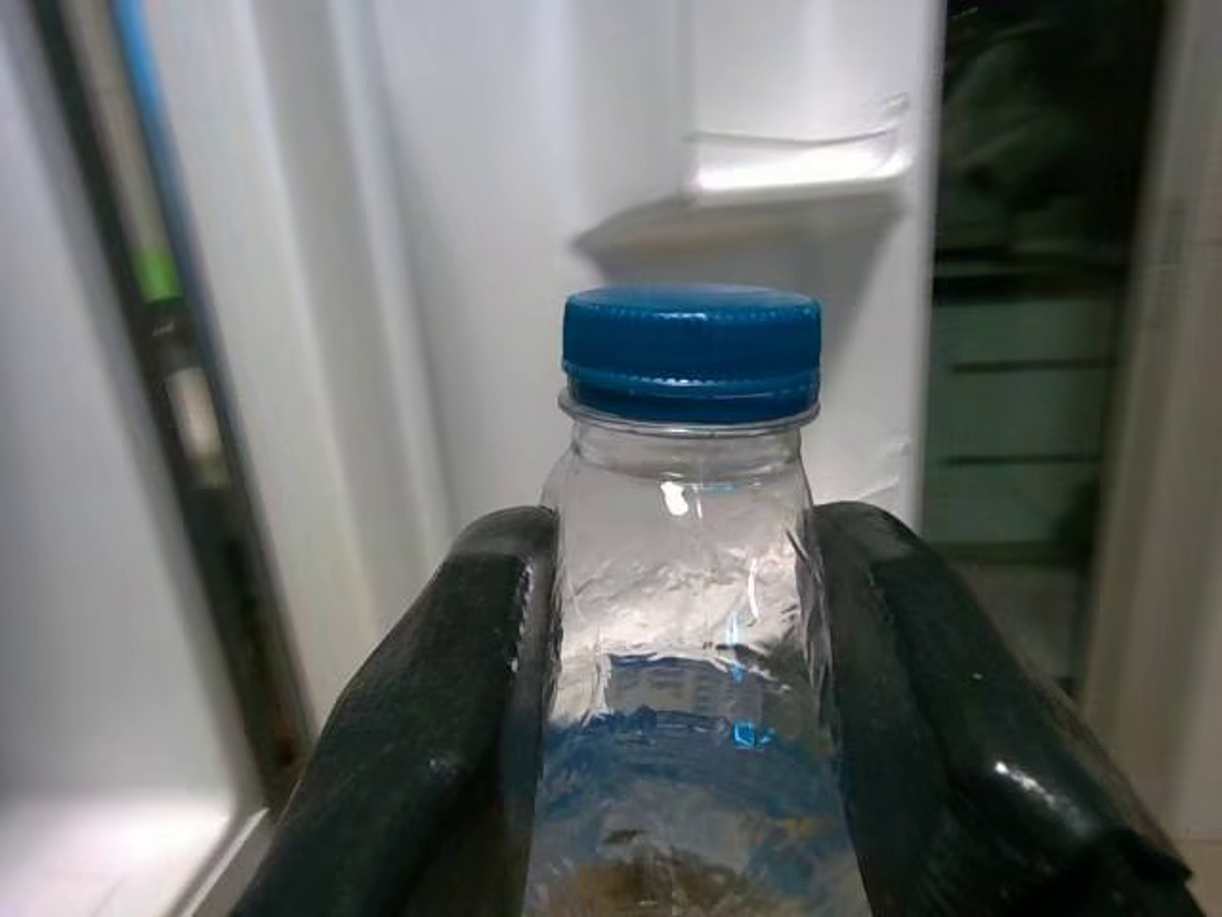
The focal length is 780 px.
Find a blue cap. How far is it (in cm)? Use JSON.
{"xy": [688, 344], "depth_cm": 7.4}
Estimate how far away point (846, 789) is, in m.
0.079
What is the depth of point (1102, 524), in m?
0.947
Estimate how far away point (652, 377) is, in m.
0.076
